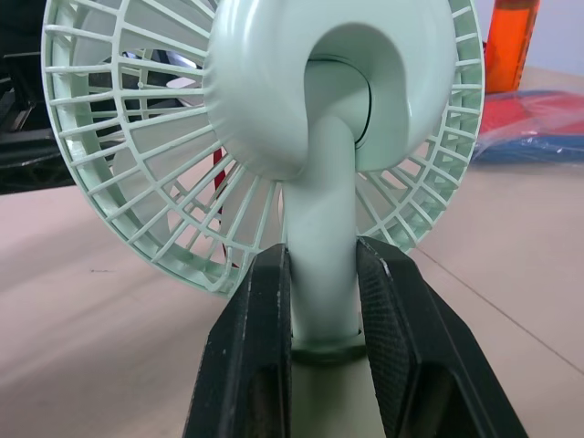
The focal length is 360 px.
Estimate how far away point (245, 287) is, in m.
0.07
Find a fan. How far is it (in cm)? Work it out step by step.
Position in the image: (205, 136)
Endpoints: (70, 169), (464, 169)
Size in the image = 464 - 70 = 394 px
Real size ≈ 11.5 cm
Depth = focal length * real size / size in the image = 360 * 11.5 / 394 = 10.5 cm
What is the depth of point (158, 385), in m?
0.23
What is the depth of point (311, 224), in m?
0.08
